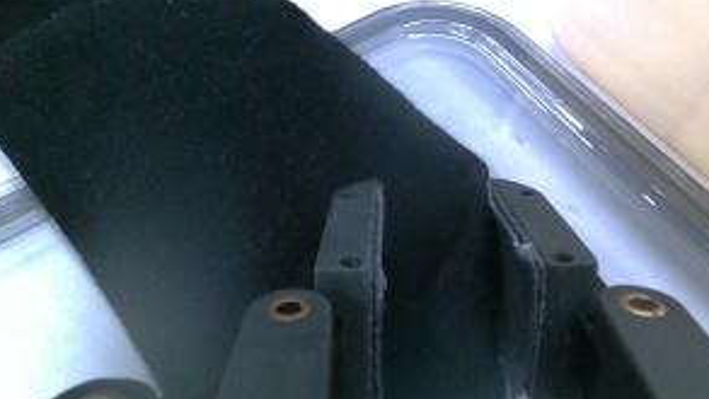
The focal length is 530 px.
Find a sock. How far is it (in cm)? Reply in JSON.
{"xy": [185, 114], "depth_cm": 11.2}
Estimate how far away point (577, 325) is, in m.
0.07
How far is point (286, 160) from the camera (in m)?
0.11
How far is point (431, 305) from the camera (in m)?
0.09
